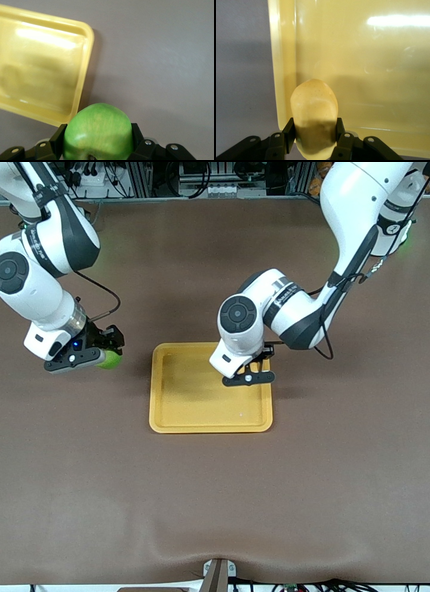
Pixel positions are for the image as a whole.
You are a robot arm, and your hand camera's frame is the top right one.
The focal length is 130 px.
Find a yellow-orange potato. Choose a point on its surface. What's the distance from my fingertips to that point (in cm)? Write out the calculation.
Where the fingertips would meet: pixel (315, 130), depth ≈ 16.4 cm
Yellow-orange potato: pixel (314, 110), depth ≈ 13.2 cm
Forward = object depth - fingertip depth = 13.2 - 16.4 = -3.2 cm
Right of the fingertips ≈ 0.0 cm
Down from the fingertips ≈ -3.2 cm
Total distance = sqrt(forward^2 + right^2 + down^2) = sqrt((-3.2)^2 + 0.0^2 + (-3.2)^2) = 4.5 cm
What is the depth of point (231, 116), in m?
0.266
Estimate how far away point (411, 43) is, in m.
0.189
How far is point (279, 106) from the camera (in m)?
0.217
